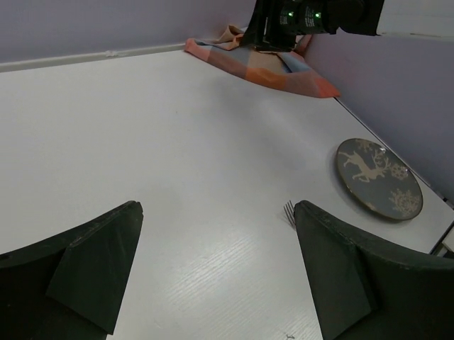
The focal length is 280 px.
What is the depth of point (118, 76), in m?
0.564
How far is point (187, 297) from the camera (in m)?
0.361
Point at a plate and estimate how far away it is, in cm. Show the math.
Position in the image: (372, 173)
Endpoints: (342, 143), (415, 216)
Span in pixels = √((415 − 342)² + (216 − 143)²) = 103 px
Actual span ≈ 20.9 cm
Depth = focal length × actual span / span in pixels = 280 × 20.9 / 103 = 56.8 cm
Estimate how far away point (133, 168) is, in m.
0.447
